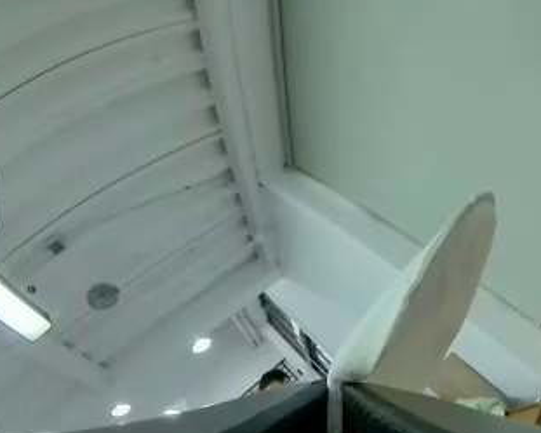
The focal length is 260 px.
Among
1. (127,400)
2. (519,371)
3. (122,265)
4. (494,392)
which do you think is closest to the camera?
(519,371)

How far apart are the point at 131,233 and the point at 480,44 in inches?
81.14

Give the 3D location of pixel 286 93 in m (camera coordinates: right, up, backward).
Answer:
(0.071, 0.741, -1.549)

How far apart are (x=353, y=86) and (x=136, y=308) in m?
2.18

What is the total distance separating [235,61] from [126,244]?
133.5cm

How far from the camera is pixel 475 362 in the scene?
2.967 feet

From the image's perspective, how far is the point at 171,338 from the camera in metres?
2.18

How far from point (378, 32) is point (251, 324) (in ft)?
21.05

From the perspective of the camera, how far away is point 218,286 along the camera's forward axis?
2.48 metres

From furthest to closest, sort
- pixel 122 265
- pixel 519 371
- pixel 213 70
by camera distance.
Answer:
pixel 122 265, pixel 213 70, pixel 519 371

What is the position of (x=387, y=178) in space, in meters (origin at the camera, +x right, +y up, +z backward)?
(0.557, 0.201, -1.200)

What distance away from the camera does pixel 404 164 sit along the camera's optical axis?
1072mm

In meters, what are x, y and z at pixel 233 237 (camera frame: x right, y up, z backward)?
(-0.326, -0.181, -2.373)

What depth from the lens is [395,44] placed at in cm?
84.1

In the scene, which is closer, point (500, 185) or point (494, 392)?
point (500, 185)

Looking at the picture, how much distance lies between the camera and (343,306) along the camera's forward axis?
1.87m

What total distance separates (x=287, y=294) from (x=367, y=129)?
2.21 metres

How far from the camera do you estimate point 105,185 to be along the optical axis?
153.5 centimetres

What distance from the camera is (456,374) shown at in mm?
1059

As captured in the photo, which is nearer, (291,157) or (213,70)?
(213,70)

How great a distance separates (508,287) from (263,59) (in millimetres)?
1722

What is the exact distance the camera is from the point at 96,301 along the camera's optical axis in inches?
54.96

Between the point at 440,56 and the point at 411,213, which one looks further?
the point at 411,213
